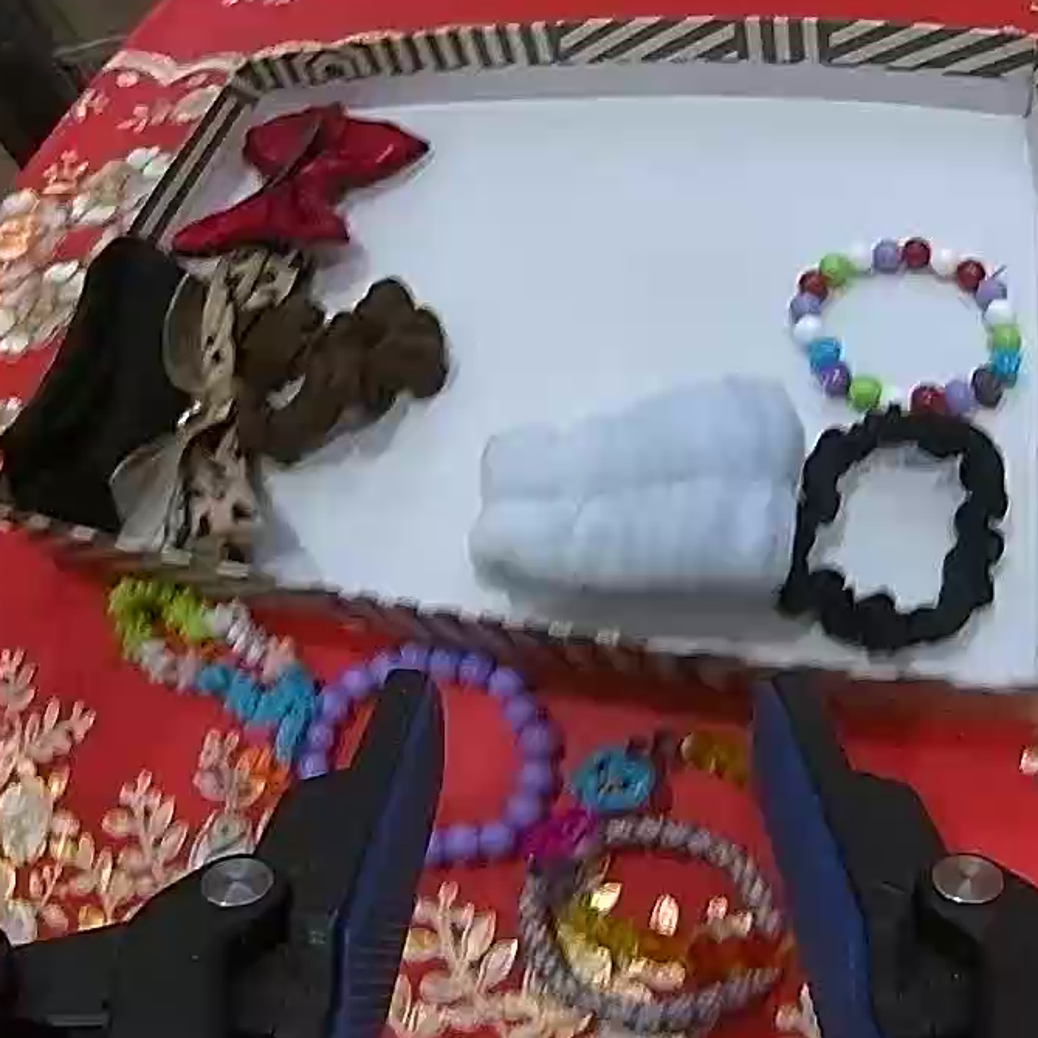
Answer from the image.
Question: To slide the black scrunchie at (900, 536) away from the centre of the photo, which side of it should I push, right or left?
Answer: Left.

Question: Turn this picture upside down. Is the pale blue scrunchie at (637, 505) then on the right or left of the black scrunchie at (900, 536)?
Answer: Right.

